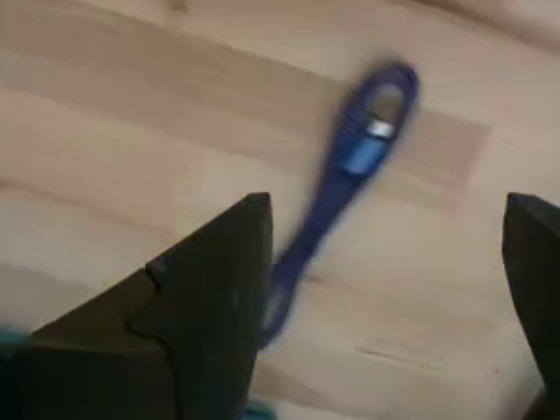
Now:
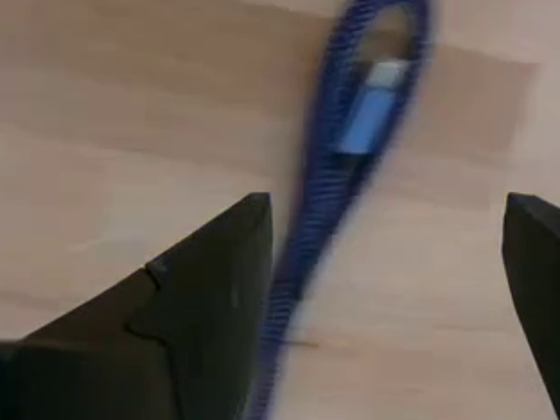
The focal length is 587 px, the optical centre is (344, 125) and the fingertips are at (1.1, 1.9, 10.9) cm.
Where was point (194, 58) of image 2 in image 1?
[260, 98]
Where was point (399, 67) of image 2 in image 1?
[393, 121]
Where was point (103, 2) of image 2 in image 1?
[207, 59]
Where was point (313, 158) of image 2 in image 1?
[328, 168]
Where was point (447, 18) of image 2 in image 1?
[429, 93]
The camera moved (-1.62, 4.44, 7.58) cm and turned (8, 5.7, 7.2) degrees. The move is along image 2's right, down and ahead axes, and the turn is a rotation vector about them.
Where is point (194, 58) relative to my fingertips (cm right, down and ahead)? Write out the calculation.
Same point in image 1: (260, 98)
Lens distortion: small
Without the rotation = (260, 98) rotated by (-8, -5.7, -7.2) degrees = (201, 195)
Disparity in y = 195 − 58 = 137 px
Pixels from centre = 195 − 125 = 70 px
Depth = (focal length × move down − pixels from centre × move ahead) / disparity = (587 × 4.44 − 70 × 7.58) / 137 = (2606.28 − 530.6) / 137 = 2075.68 / 137 = 15.2 cm
Right of the camera = (x − centre x) × depth / focal length = (194 − 344) × 15.2 / 587 = -3.9 cm
Down from the camera = (y − centre y) × depth / focal length = (58 − 125) × 15.2 / 587 = -1.7 cm
Offset = (right, down, depth) − fingertips = (-3.9, -1.7, 15.2) − (1.1, 1.9, 10.9) = (-5.0, -3.6, 4.3) cm
If I closed now, would that point be between the fingertips? no
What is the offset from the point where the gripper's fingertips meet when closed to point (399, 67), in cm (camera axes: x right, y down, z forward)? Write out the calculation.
Same point in image 1: (393, 121)
Lens distortion: small
Without the rotation = (393, 121) rotated by (-8, -5.7, -7.2) degrees = (339, 201)
Disparity in y = 201 − 67 = 134 px
Pixels from centre = 201 − 125 = 76 px
Depth = (focal length × move down − pixels from centre × move ahead) / disparity = (587 × 4.44 − 76 × 7.58) / 134 = (2606.28 − 576.08) / 134 = 2030.2 / 134 = 15.2 cm
Right of the camera = (x − centre x) × depth / focal length = (399 − 344) × 15.2 / 587 = 1.4 cm
Down from the camera = (y − centre y) × depth / focal length = (67 − 125) × 15.2 / 587 = -1.5 cm
Offset = (right, down, depth) − fingertips = (1.4, -1.5, 15.2) − (1.1, 1.9, 10.9) = (0.3, -3.4, 4.3) cm
If I closed now, would that point be between the fingertips? no
